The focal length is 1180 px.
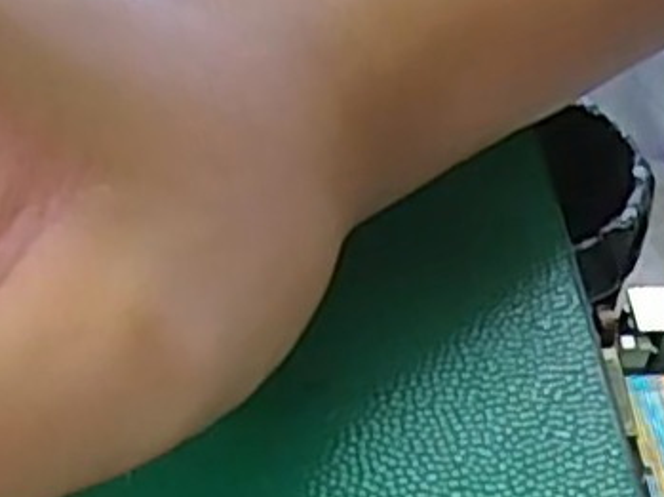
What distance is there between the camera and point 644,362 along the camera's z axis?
93.1cm

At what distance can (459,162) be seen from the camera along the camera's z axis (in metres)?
0.199

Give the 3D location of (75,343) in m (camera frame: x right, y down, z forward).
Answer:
(-0.026, 0.010, 0.121)

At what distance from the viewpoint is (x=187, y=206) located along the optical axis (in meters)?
0.136

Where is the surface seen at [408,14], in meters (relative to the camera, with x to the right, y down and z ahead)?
(0.012, -0.035, 0.180)

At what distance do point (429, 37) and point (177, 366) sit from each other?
0.075m

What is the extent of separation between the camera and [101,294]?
0.124 meters

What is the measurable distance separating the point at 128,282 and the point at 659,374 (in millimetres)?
842

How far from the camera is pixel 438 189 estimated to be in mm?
197

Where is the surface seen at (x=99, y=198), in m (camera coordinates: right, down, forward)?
(-0.026, -0.005, 0.130)

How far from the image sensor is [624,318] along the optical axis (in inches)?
36.74

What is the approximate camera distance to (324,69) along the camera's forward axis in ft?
0.545

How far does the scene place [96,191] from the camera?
131 millimetres

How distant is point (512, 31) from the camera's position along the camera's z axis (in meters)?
0.188
